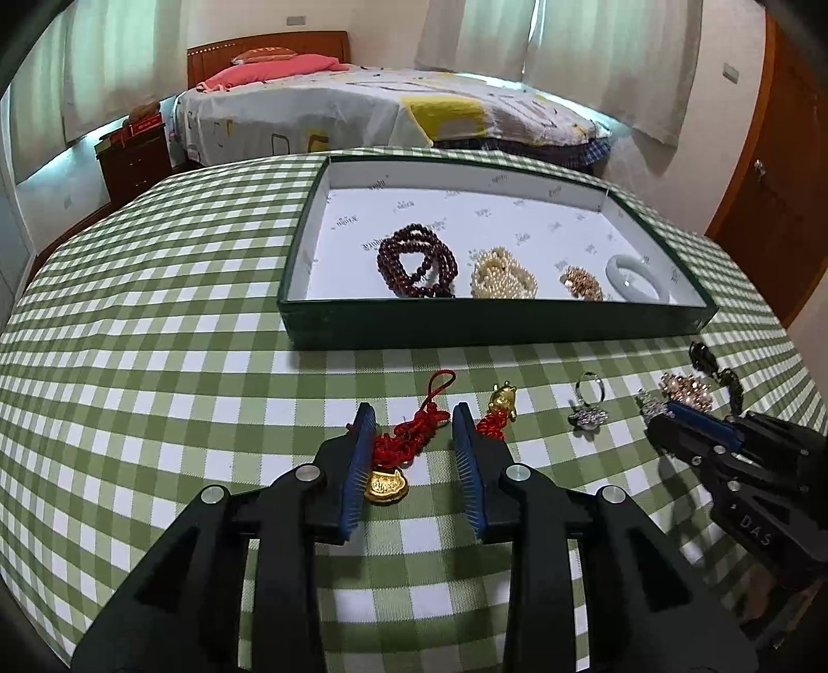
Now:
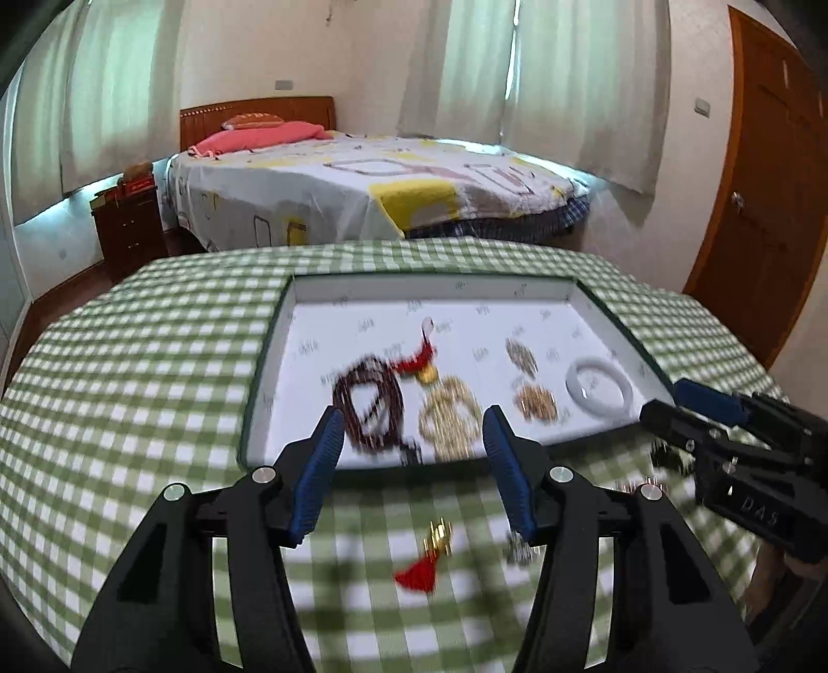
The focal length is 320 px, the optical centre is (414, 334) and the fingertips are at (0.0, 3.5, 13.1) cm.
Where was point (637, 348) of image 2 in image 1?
[670, 255]
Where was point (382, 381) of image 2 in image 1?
[429, 246]
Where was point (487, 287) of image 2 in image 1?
[523, 184]
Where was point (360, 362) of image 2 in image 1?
[404, 230]
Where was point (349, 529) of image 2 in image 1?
[402, 388]
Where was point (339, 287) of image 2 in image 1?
[376, 171]
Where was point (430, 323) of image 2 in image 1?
[470, 208]
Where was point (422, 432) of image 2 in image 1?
[474, 290]
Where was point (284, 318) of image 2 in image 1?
[321, 195]
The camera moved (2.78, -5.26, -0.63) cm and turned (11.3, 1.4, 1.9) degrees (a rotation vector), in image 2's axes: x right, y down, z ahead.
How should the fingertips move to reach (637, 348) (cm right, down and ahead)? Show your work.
In image 1: (670, 255)
Lens distortion: too large to triangulate
Estimated depth ≈ 26.0 cm
Right of the camera ≈ 22.0 cm
Down from the camera ≈ 1.4 cm
Offset = (right, down, depth) − fingertips = (22.0, 1.4, 26.0) − (0.0, 3.5, 13.1) = (22.0, -2.1, 12.9) cm
Between the fingers? no
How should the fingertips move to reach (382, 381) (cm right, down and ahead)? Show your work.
In image 1: (429, 246)
Lens distortion: small
With the camera's turn undone = (429, 246) rotated by (-11.3, -1.4, -1.9) degrees = (419, 311)
Shift in y = 311 − 381 = -70 px
Pixels from centre = 311 − 334 = -23 px
Depth = (focal length × move down − pixels from centre × move ahead) ÷ shift = (320 × (-5.26) − (-23) × (-0.63)) ÷ (-70) = (-1683.2 − 14.49) ÷ (-70) = -1697.69 ÷ (-70) = 24.3 cm
Right of the camera = (x − centre x) × depth ÷ focal length = (382 − 414) × 24.3 ÷ 320 = -2.4 cm
Down from the camera = (y − centre y) × depth ÷ focal length = (381 − 334) × 24.3 ÷ 320 = 3.6 cm
Offset = (right, down, depth) − fingertips = (-2.4, 3.6, 24.3) − (0.0, 3.5, 13.1) = (-2.4, 0.1, 11.2) cm
Between the fingers? no
